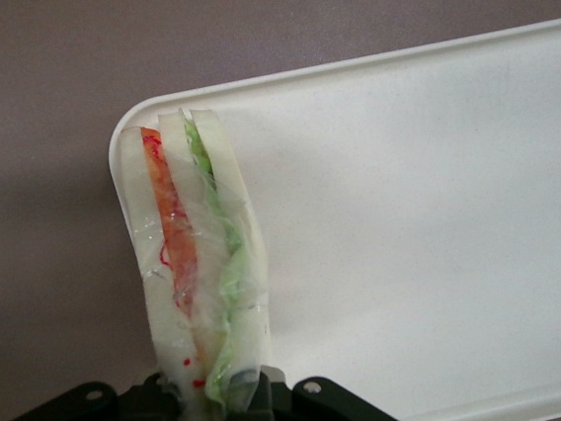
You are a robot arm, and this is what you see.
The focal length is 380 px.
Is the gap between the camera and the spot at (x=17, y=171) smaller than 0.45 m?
yes
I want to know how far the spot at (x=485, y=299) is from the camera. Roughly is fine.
0.26 m
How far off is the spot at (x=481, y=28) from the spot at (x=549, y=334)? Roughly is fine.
0.22 m
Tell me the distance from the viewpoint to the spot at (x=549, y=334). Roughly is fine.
0.28 m
